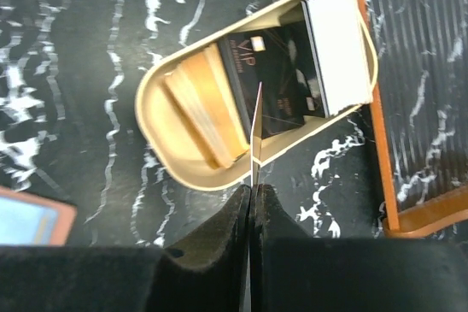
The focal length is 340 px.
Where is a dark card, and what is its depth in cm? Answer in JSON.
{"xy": [255, 55], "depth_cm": 26.6}
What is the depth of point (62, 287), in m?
0.031
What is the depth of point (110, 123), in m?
0.259
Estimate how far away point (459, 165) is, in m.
0.377
